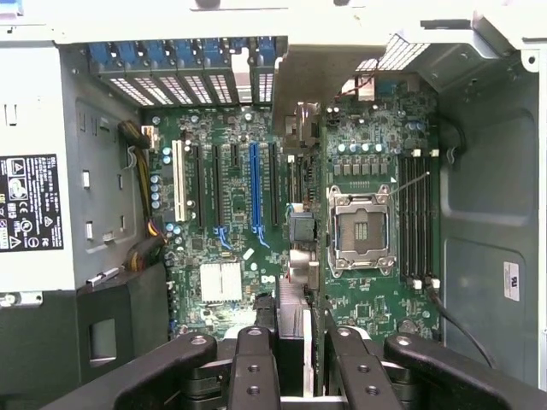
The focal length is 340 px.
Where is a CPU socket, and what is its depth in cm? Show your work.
Location: (361, 221)
Endpoints: (361, 194), (361, 268)
Size in the image = 268 - 194 = 74 px
Actual size ~ 8.3 cm
Distance from the camera = focal length * actual size / size in the image = 340 * 8.3 / 74 = 38.1 cm
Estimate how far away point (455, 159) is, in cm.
34.9
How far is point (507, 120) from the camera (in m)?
0.266
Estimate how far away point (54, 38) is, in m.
0.215
